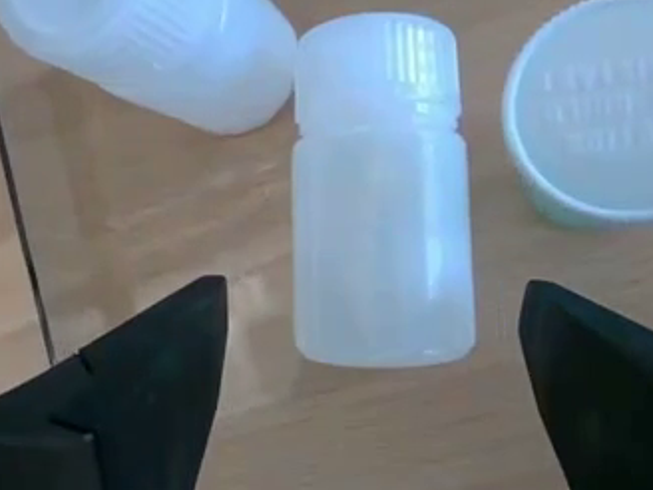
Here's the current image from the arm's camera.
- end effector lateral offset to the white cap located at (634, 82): Right: 1.0 inches.
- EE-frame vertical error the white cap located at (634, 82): Up: 1.7 inches.
